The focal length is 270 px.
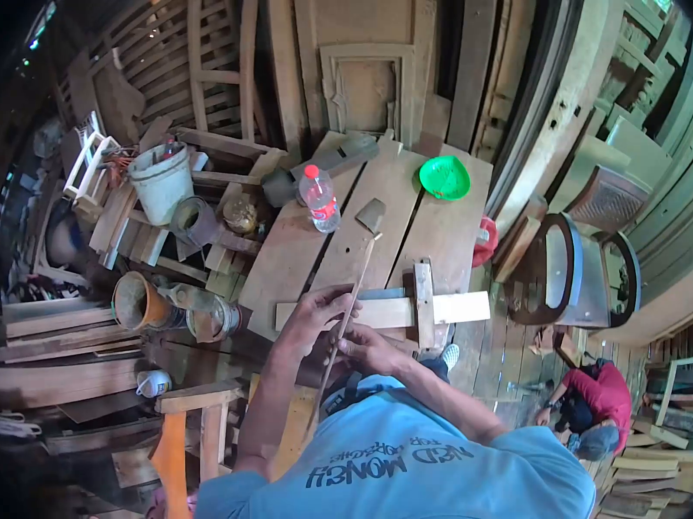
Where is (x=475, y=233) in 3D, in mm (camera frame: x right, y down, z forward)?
(435, -91, 830)

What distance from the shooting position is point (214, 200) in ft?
3.402

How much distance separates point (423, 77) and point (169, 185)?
1.036m

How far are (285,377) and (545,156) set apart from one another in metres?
1.153

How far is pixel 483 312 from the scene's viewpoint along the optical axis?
2.402ft

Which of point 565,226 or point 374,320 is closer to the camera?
point 374,320

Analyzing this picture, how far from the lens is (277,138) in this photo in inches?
50.75

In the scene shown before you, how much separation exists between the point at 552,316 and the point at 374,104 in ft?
3.938

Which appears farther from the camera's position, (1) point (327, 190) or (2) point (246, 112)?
(2) point (246, 112)

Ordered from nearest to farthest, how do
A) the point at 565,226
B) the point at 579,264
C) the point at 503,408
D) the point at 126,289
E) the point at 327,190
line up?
1. the point at 327,190
2. the point at 579,264
3. the point at 565,226
4. the point at 126,289
5. the point at 503,408

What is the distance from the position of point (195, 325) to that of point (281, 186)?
86.1cm

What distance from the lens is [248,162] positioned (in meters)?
1.358

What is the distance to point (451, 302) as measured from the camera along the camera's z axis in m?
0.738

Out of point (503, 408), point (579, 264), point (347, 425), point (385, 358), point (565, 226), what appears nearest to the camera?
point (347, 425)

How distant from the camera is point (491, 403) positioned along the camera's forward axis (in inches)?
45.63

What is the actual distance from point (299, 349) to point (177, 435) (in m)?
0.699

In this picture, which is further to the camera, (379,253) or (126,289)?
(126,289)

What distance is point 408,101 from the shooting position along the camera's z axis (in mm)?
871

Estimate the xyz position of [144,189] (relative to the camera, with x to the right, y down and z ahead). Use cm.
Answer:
(-79.0, -27.8, 79.3)

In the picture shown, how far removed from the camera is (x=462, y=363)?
1.268m

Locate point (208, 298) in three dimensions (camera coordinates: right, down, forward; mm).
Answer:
(-694, 190, 1201)

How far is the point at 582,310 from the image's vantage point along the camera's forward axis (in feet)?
2.916

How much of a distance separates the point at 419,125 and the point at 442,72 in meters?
0.318
